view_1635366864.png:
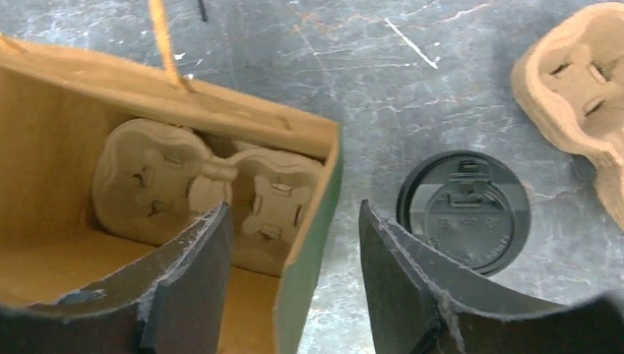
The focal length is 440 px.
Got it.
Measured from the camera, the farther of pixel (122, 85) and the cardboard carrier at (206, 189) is the cardboard carrier at (206, 189).
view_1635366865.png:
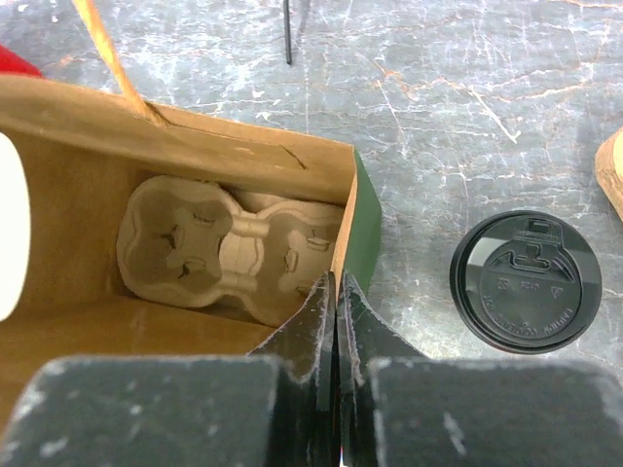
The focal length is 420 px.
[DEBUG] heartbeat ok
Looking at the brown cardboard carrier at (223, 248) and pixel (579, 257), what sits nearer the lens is pixel (579, 257).
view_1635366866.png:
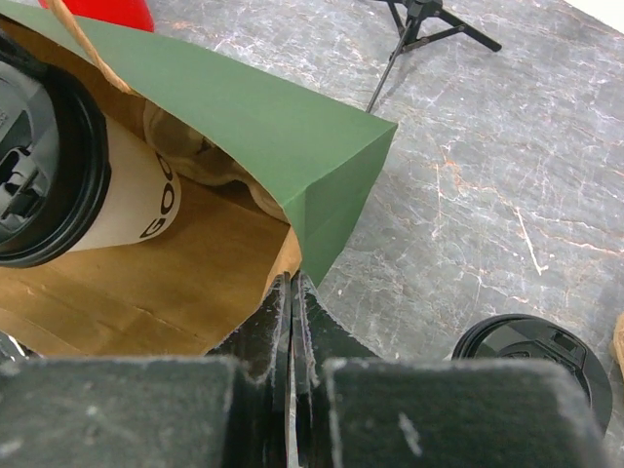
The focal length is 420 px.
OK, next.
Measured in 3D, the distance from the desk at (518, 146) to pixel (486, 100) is 2.6 in.
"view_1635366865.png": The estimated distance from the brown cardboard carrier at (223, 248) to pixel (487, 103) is 10.8 in.
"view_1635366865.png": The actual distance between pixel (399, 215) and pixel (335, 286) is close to 10.4 in.
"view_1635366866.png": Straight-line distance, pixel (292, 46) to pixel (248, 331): 18.6 in.
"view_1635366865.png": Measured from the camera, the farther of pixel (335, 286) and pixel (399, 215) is pixel (399, 215).
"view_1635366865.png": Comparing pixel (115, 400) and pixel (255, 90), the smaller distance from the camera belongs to pixel (115, 400).
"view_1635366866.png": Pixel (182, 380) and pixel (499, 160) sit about 18.4 in from each other.
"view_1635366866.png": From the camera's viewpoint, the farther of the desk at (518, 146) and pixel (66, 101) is the desk at (518, 146).
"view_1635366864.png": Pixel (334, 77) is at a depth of 16.8 in.
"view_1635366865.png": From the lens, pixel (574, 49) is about 14.8 in away.
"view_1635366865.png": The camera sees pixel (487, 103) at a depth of 15.1 in.
